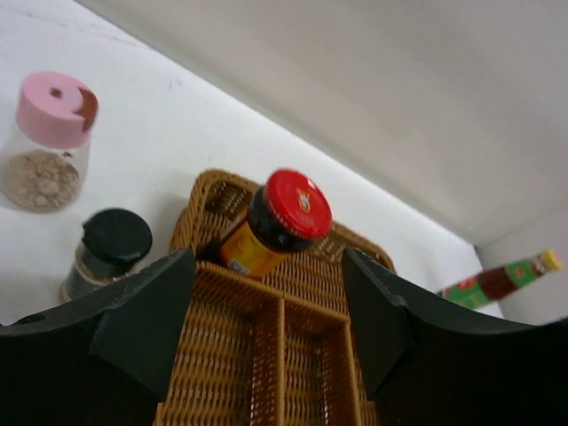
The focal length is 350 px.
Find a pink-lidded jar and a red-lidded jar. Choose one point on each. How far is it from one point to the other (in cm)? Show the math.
Pink-lidded jar: at (44, 157), depth ≈ 25.5 cm
Red-lidded jar: at (287, 216), depth ≈ 26.1 cm
Offset in the image plane ≈ 18.6 cm
Depth offset = 26.1 − 25.5 = 0.6 cm
Distance = √(offset in the image plane² + depth offset²) = √(18.6² + 0.6²) = 18.6 cm
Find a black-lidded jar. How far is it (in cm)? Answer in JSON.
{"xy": [115, 243], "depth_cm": 21.0}
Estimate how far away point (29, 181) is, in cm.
27.1
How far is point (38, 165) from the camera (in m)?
0.260
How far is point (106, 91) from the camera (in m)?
0.418
